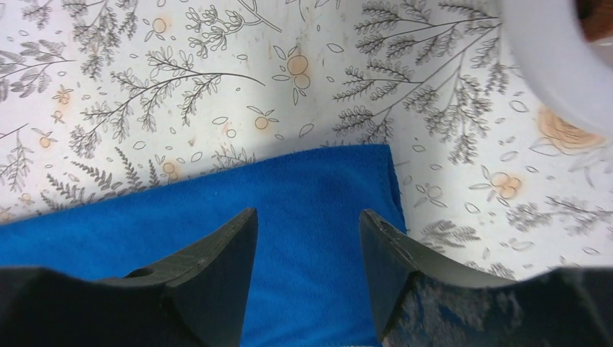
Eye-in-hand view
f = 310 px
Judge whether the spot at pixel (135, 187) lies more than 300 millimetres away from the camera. No
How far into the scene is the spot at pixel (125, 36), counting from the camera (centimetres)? 20.4 centimetres
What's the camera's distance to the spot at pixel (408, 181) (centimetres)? 19.3 centimetres
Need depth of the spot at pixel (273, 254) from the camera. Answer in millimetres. 222 millimetres
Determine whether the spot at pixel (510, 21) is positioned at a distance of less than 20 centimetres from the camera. Yes
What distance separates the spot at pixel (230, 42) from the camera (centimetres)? 19.2 centimetres
